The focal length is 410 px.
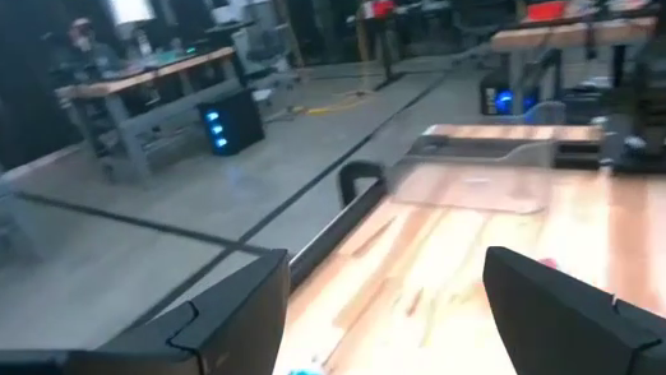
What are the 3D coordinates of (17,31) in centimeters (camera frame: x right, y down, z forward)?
(-306.9, -152.1, 417.7)

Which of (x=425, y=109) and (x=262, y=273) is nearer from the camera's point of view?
(x=262, y=273)

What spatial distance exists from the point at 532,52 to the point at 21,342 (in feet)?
9.437

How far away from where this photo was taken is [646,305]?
374 mm

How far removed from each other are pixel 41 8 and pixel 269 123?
2500 millimetres

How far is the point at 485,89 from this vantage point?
258.6cm

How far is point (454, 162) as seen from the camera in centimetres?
57.8

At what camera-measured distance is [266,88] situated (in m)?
5.450

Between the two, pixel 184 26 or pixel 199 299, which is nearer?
pixel 199 299

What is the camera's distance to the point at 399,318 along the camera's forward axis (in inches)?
17.05

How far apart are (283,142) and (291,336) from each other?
3.768 meters

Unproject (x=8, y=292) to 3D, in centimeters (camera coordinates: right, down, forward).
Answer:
(-197.6, 64.3, 258.8)

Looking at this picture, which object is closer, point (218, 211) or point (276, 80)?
point (218, 211)

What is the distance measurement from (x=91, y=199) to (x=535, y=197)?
13.299ft

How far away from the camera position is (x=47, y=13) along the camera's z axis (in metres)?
4.337

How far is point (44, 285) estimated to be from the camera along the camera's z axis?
8.460ft

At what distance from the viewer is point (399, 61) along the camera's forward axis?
5.438m

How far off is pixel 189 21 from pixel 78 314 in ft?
10.786

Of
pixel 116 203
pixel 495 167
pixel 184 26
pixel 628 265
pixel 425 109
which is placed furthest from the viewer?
pixel 184 26

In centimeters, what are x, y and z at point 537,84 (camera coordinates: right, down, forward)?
(127.6, -64.0, 250.7)

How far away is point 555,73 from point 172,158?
3629 mm

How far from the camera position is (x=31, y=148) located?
441.0 cm

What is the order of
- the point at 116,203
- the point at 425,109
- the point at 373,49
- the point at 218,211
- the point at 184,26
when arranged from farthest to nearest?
the point at 373,49 > the point at 184,26 > the point at 425,109 > the point at 116,203 > the point at 218,211
